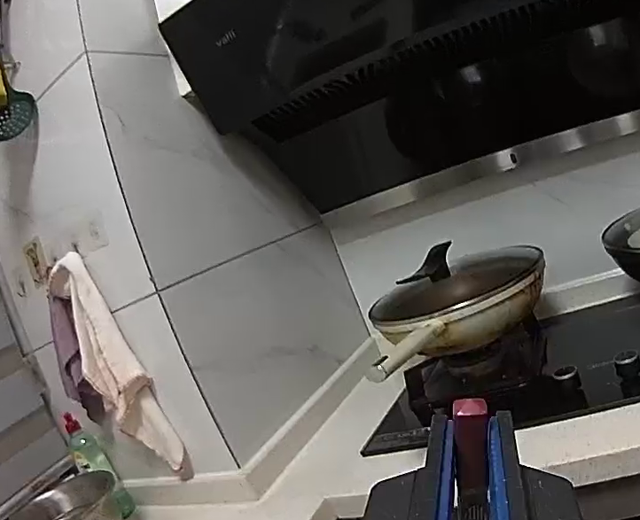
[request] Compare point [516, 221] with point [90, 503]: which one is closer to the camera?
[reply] Point [90, 503] is closest.
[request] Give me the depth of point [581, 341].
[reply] Looks like 88.1 centimetres.
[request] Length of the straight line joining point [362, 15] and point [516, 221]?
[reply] Straight line: 56.1 centimetres.
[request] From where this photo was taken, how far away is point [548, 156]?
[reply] Around 100.0 centimetres.
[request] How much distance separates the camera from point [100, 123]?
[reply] Somewhere near 79.3 centimetres.
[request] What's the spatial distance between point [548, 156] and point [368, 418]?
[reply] Around 61.3 centimetres.
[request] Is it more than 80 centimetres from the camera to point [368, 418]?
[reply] Yes
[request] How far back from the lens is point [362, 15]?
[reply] 79.8 centimetres or so.
